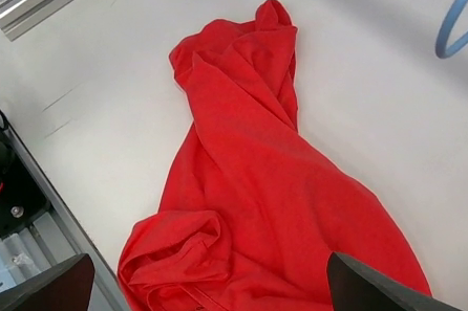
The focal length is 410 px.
<question>Say whether the red garment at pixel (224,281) is less than 400 mm from the pincer tips.</question>
<answer>yes</answer>
